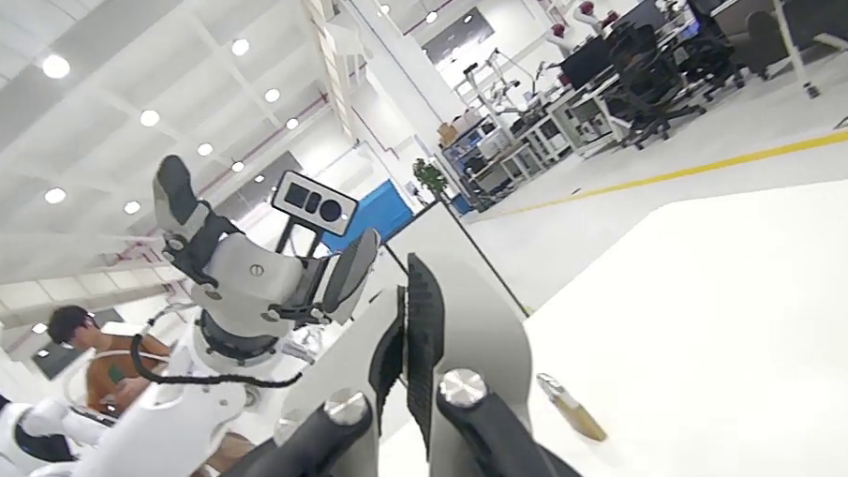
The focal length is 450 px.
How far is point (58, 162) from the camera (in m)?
4.466
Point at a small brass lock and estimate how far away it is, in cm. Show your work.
Pixel: (572, 407)
Edges: (540, 373), (598, 441)
Size in the image = √((598 - 540)² + (441 - 373)²) = 89 px
Physical size ≈ 6.7 cm
Depth = focal length · physical size / size in the image = 450 · 6.7 / 89 = 33.9 cm
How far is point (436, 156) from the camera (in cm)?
652.2
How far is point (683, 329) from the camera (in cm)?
38.7
